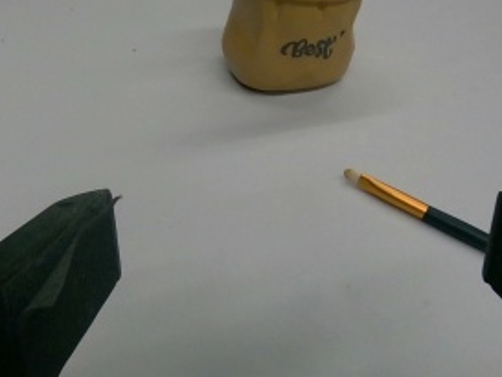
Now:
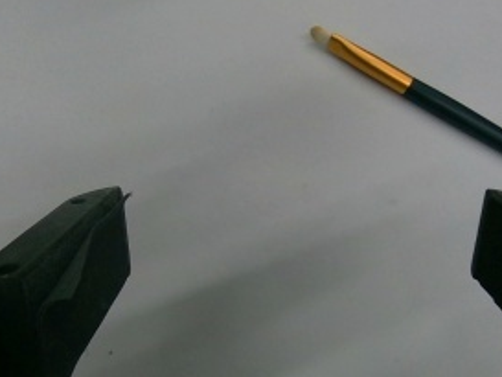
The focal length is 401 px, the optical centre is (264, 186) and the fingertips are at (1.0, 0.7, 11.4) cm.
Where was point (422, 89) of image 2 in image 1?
[437, 214]
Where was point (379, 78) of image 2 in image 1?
[401, 206]
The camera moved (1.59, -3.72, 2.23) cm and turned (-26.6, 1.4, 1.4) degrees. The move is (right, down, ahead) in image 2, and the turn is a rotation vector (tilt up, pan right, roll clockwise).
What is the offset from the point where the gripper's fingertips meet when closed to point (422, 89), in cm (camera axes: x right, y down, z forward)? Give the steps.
Match in image 1: (437, 214)
Lens distortion: small
Corrected for the turn = (437, 214) rotated by (26.6, -1.4, -1.4) degrees = (437, 15)
Disparity in y = 15 - 89 = -74 px
Pixels from centre = 15 - 186 = -171 px
Depth = (focal length * move down - pixels from centre * move ahead) / disparity = (401 * (-3.72) - (-171) * 2.23) / (-74) = (-1491.72 - (-381.33)) / (-74) = -1110.39 / (-74) = 15.0 cm
Right of the camera = (x - centre x) * depth / focal length = (422 - 264) * 15.0 / 401 = 5.9 cm
Down from the camera = (y - centre y) * depth / focal length = (89 - 186) * 15.0 / 401 = -3.6 cm
Offset = (right, down, depth) - fingertips = (5.9, -3.6, 15.0) - (1.0, 0.7, 11.4) = (4.9, -4.3, 3.6) cm
Between the fingers? no
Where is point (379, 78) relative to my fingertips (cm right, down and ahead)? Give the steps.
Match in image 1: (401, 206)
Lens distortion: small
Corrected for the turn = (401, 206) rotated by (26.6, -1.4, -1.4) degrees = (400, 7)
Disparity in y = 7 - 78 = -71 px
Pixels from centre = 7 - 186 = -179 px
Depth = (focal length * move down - pixels from centre * move ahead) / disparity = (401 * (-3.72) - (-179) * 2.23) / (-71) = (-1491.72 - (-399.17)) / (-71) = -1092.55 / (-71) = 15.4 cm
Right of the camera = (x - centre x) * depth / focal length = (379 - 264) * 15.4 / 401 = 4.4 cm
Down from the camera = (y - centre y) * depth / focal length = (78 - 186) * 15.4 / 401 = -4.1 cm
Offset = (right, down, depth) - fingertips = (4.4, -4.1, 15.4) - (1.0, 0.7, 11.4) = (3.4, -4.8, 4.0) cm
Between the fingers? no
